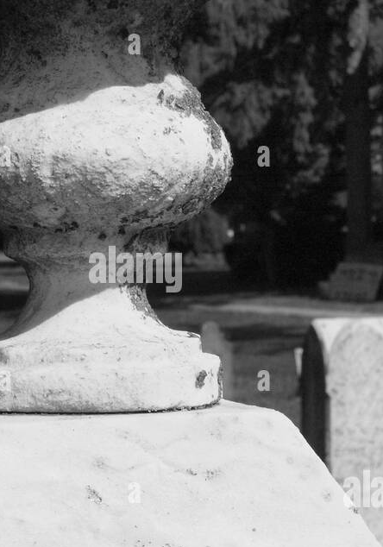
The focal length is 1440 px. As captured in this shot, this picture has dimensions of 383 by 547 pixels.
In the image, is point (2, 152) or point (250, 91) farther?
point (250, 91)

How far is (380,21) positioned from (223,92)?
13.4 ft

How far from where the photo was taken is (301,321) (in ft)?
69.9

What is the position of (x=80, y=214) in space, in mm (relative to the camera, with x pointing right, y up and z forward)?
(-157, 83, 2031)

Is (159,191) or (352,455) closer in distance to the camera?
(159,191)

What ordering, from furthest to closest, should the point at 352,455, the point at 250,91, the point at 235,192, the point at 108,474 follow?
the point at 235,192 > the point at 250,91 > the point at 352,455 > the point at 108,474

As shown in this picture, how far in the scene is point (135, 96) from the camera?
2046 millimetres

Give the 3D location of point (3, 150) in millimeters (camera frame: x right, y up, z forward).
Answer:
(-260, 170, 1990)

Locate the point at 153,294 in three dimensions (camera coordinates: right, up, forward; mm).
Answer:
(-699, -394, 26788)

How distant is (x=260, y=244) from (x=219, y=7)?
7465mm

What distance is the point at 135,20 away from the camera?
208 centimetres

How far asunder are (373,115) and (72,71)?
26263 mm

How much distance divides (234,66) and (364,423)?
18.4m

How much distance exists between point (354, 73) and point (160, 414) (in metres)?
23.7

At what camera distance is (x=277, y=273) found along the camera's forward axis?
2838 centimetres

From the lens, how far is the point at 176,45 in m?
2.20

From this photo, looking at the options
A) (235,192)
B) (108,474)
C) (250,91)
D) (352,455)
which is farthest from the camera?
(235,192)

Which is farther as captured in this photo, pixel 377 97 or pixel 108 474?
pixel 377 97

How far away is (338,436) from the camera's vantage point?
6.11 m

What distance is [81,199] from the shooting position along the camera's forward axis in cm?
201

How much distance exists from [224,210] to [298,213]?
1636 millimetres

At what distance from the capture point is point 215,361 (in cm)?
214

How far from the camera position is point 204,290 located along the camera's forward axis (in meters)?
27.6
